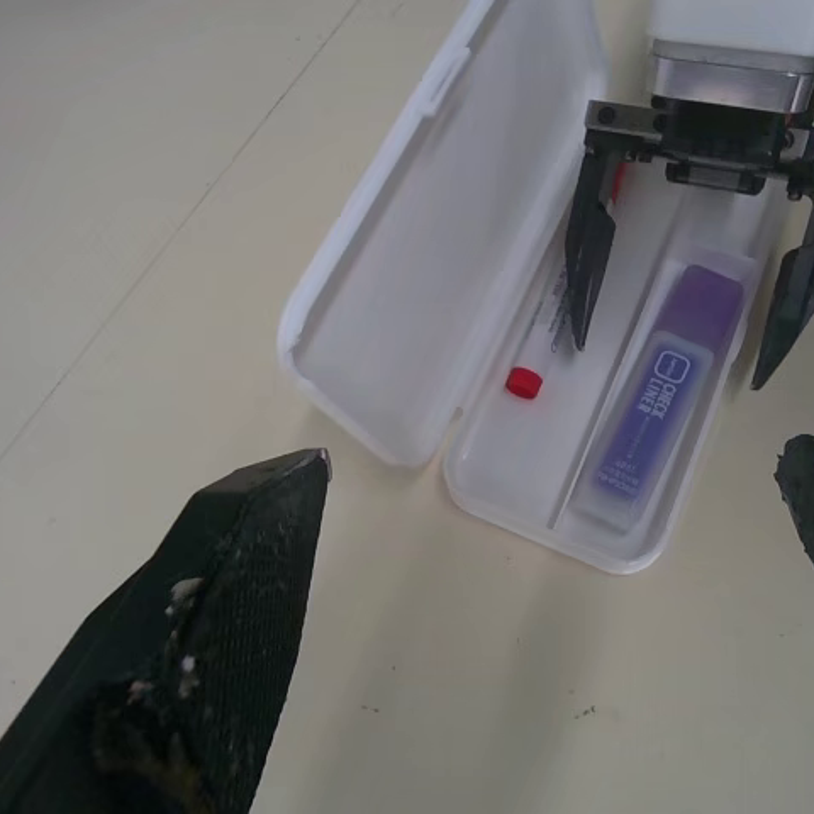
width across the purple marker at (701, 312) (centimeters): 3
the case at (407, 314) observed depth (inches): 9
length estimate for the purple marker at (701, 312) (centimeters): 11
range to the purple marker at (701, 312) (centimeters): 26
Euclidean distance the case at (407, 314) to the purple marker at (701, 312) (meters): 0.11
